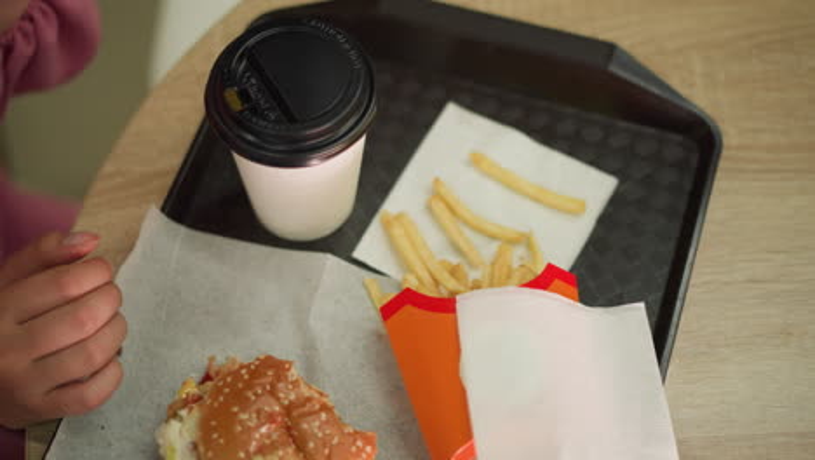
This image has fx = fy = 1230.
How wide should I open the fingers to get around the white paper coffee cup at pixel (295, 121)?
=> Approximately 85 mm.
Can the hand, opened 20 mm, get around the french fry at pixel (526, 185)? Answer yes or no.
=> Yes.
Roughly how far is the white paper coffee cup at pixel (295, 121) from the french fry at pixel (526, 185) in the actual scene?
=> Approximately 170 mm.
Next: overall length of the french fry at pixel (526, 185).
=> Approximately 75 mm.
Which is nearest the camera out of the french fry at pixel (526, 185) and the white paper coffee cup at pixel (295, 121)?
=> The white paper coffee cup.
